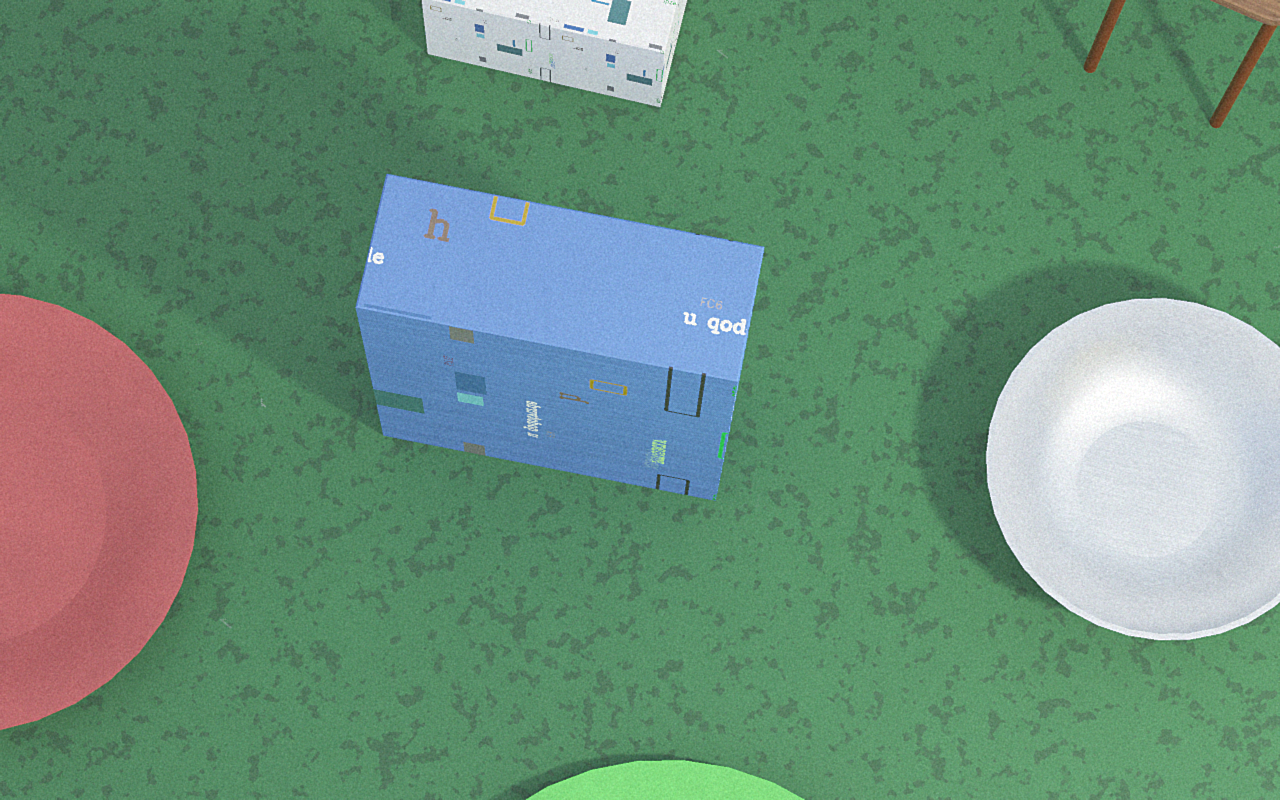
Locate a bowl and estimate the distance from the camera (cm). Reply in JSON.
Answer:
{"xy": [1145, 468], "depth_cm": 161.9}

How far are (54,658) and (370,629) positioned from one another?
15.6 centimetres

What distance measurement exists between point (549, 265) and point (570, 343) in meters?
0.037

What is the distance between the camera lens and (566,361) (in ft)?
4.671

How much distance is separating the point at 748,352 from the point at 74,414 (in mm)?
343

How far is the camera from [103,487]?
160.5cm

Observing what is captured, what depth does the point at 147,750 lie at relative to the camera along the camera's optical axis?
1574mm

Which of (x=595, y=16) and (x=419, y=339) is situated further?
(x=595, y=16)

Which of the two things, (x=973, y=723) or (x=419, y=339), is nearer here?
(x=419, y=339)

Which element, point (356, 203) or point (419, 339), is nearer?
point (419, 339)

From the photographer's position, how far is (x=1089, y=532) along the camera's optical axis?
5.280ft

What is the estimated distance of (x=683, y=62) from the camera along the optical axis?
167.7 cm

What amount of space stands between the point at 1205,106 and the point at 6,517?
2.148 feet

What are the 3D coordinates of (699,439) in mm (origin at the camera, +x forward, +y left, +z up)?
(1507, -28, -19)

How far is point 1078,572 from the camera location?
159.5 centimetres

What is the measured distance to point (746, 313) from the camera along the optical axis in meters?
1.409

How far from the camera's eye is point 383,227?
1416mm

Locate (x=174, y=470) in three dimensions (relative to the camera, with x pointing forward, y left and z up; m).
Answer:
(1.592, 0.232, -0.035)
